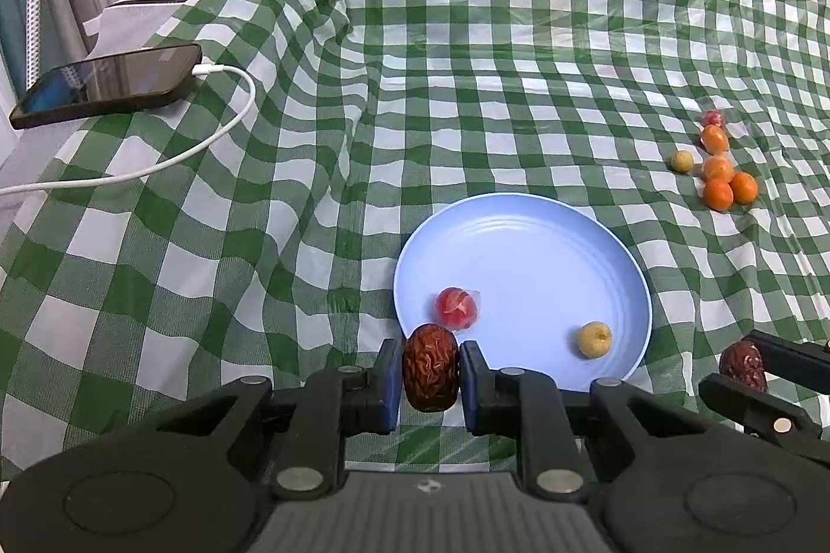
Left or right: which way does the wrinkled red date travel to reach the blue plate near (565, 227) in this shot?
Right
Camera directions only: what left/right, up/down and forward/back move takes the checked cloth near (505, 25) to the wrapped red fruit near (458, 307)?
Left 9.0 cm, then down 36.4 cm, then back 27.7 cm
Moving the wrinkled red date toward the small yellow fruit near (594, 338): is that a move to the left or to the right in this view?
Right
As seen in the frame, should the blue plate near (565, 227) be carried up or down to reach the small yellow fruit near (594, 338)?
Down
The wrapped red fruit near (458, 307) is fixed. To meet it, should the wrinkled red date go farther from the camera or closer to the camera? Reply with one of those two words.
Farther
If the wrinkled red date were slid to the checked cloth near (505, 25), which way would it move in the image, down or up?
Up
